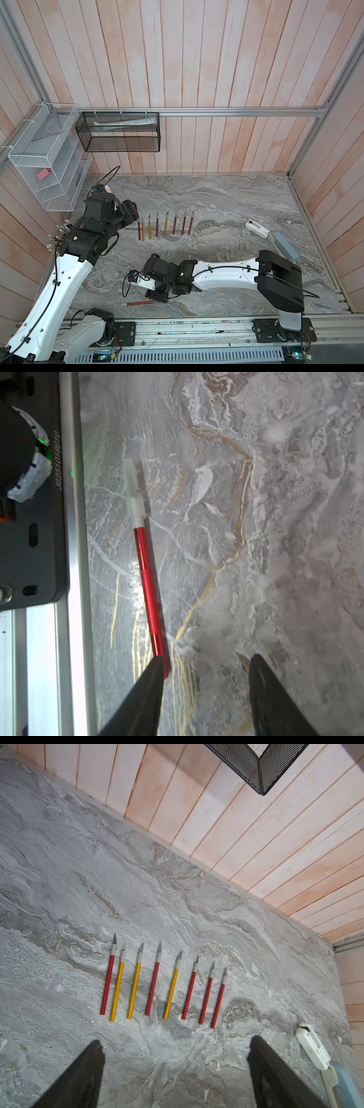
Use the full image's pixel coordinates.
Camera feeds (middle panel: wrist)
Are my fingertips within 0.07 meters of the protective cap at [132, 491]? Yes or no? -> No.
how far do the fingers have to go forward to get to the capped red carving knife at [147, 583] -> 5.3 centimeters.
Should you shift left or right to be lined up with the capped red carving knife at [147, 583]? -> Left.
